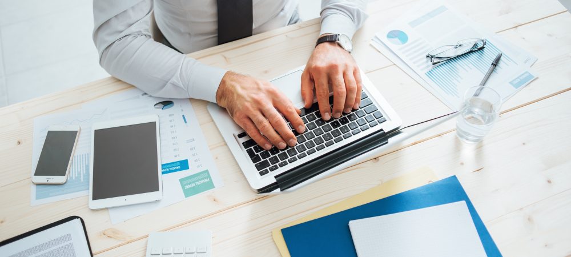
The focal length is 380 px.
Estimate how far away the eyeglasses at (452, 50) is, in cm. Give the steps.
Edges: (428, 58), (485, 39)
Physical size across the line of sight ≈ 15.3 cm
Size in the image = √((485 − 428)² + (58 − 39)²) = 60 px
Depth = focal length × physical size / size in the image = 380 × 15.3 / 60 = 96.9 cm
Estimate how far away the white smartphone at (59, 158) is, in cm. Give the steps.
Edges: (64, 125), (48, 184)
Physical size across the line of sight ≈ 12.9 cm
Size in the image = √((64 − 48)² + (184 − 125)²) = 61 px
Depth = focal length × physical size / size in the image = 380 × 12.9 / 61 = 80.4 cm
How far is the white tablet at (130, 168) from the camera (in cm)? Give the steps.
Edges: (125, 118), (125, 205)
Physical size across the line of sight ≈ 18.1 cm
Size in the image = 205 − 118 = 87 px
Depth = focal length × physical size / size in the image = 380 × 18.1 / 87 = 79.1 cm
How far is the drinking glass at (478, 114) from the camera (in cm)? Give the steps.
Edges: (488, 86), (467, 143)
Physical size across the line of sight ≈ 13.4 cm
Size in the image = √((488 − 467)² + (143 − 86)²) = 61 px
Depth = focal length × physical size / size in the image = 380 × 13.4 / 61 = 83.5 cm
